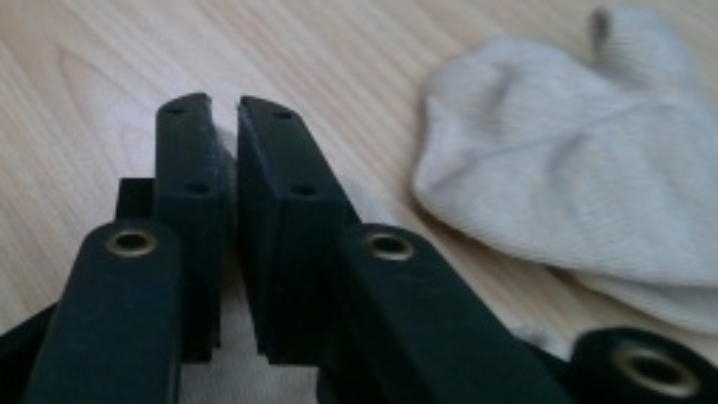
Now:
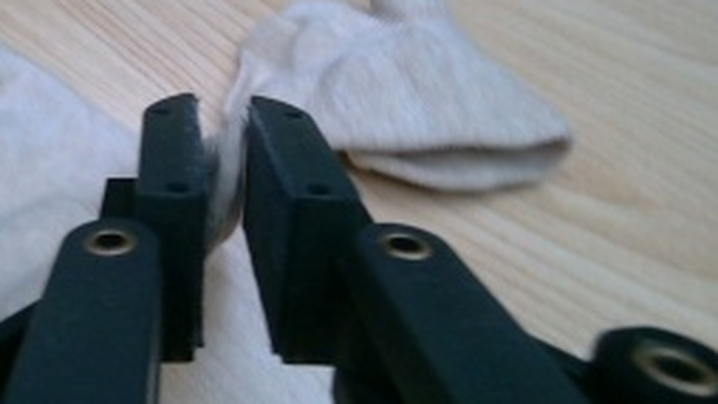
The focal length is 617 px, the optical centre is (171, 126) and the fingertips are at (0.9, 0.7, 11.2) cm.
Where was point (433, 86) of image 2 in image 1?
[704, 197]
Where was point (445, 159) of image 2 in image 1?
[706, 297]
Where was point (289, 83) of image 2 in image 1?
[505, 162]
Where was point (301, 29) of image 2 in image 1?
[506, 81]
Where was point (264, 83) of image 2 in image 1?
[464, 153]
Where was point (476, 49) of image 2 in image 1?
out of view
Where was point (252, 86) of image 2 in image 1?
[447, 154]
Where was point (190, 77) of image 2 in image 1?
[362, 126]
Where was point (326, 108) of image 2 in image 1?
[565, 213]
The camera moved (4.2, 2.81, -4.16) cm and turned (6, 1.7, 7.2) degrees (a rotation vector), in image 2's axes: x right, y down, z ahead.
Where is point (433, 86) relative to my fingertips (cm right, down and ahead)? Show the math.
Match in image 1: (704, 197)
Lens distortion: small
Without the rotation = (704, 197) rotated by (-6, -1.7, -7.2) degrees = (687, 195)
Parallax in x = 687 − 433 = 254 px
Pixels from centre = 687 − 171 = 516 px
Depth = (focal length × move right − pixels from centre × move ahead) ÷ parallax = (617 × 4.2 − 516 × (-4.16)) ÷ 254 = (2591.4 − (-2146.56)) ÷ 254 = 4737.96 ÷ 254 = 18.7 cm
Right of the camera = (x − centre x) × depth ÷ focal length = (433 − 171) × 18.7 ÷ 617 = 7.9 cm
Down from the camera = (y − centre y) × depth ÷ focal length = (86 − 126) × 18.7 ÷ 617 = -1.2 cm
Offset = (right, down, depth) − fingertips = (7.9, -1.2, 18.7) − (0.9, 0.7, 11.2) = (7.0, -1.9, 7.5) cm
Would the fingertips close on that exact spot? no
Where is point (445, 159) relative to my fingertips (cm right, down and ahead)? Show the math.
Match in image 1: (706, 297)
Lens distortion: small
Without the rotation = (706, 297) rotated by (-6, -1.7, -7.2) degrees = (711, 295)
Parallax in x = 711 − 445 = 266 px
Pixels from centre = 711 − 171 = 540 px
Depth = (focal length × move right − pixels from centre × move ahead) ÷ parallax = (617 × 4.2 − 540 × (-4.16)) ÷ 266 = (2591.4 − (-2246.4)) ÷ 266 = 4837.8 ÷ 266 = 18.2 cm
Right of the camera = (x − centre x) × depth ÷ focal length = (445 − 171) × 18.2 ÷ 617 = 8.1 cm
Down from the camera = (y − centre y) × depth ÷ focal length = (159 − 126) × 18.2 ÷ 617 = 1.0 cm
Offset = (right, down, depth) − fingertips = (8.1, 1.0, 18.2) − (0.9, 0.7, 11.2) = (7.2, 0.3, 7.0) cm
Would the fingertips close on that exact spot? no
